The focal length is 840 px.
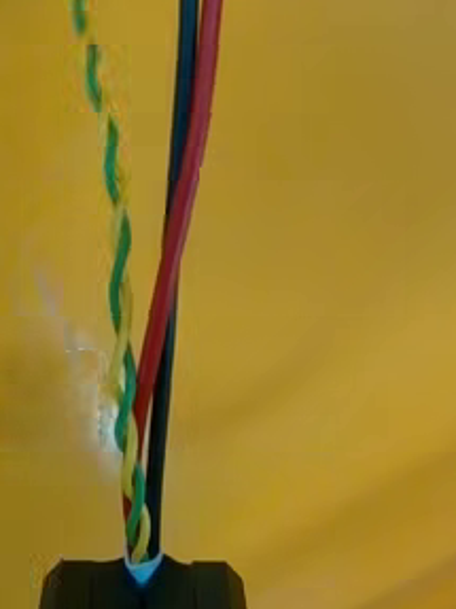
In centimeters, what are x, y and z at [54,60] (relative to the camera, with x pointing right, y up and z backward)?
(-2.8, 4.0, -13.2)

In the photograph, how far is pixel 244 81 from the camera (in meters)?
0.14

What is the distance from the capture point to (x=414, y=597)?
0.791 ft

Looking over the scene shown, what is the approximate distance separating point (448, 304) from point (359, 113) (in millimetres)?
52

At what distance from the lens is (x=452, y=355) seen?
0.19m

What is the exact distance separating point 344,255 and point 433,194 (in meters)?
0.02

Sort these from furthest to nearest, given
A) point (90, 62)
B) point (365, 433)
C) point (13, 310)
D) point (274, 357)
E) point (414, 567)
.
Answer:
point (414, 567), point (365, 433), point (274, 357), point (13, 310), point (90, 62)

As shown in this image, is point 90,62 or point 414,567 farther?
point 414,567

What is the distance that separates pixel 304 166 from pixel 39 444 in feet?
0.27

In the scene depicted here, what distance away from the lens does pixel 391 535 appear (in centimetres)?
22.7

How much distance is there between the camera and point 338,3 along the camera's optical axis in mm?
137

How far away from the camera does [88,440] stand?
185 millimetres

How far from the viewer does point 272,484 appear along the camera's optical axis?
0.21 m

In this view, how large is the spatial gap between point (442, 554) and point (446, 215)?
0.353 ft

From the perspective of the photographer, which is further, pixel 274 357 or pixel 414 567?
pixel 414 567

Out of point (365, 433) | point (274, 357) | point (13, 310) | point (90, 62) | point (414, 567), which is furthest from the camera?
point (414, 567)

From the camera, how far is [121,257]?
158 millimetres

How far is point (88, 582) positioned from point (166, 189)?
7.1cm

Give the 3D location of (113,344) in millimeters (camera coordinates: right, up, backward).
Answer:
(-23, -8, -171)

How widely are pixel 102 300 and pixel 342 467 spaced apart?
78 millimetres

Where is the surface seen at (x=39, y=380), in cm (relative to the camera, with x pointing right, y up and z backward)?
(-3.9, -1.5, -17.2)

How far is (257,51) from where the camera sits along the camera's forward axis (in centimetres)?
13.9
